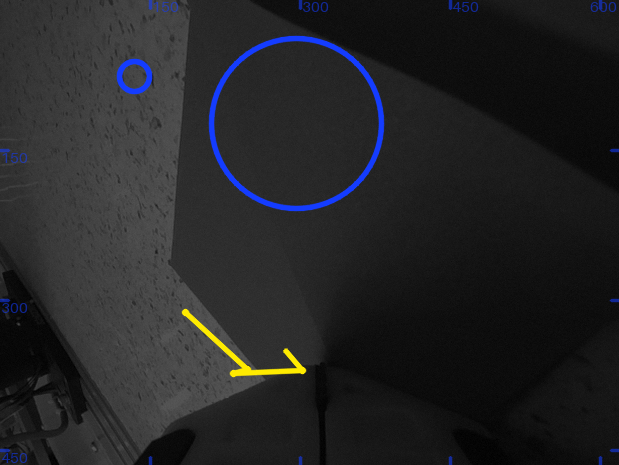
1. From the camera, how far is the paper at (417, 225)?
6 cm
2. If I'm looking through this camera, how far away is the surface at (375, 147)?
7 cm
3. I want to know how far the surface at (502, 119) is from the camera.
5 cm
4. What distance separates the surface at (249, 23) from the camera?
8 cm
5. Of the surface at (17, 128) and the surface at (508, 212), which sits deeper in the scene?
the surface at (17, 128)
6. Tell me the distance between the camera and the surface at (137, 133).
13 cm
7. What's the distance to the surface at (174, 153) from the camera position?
12 cm
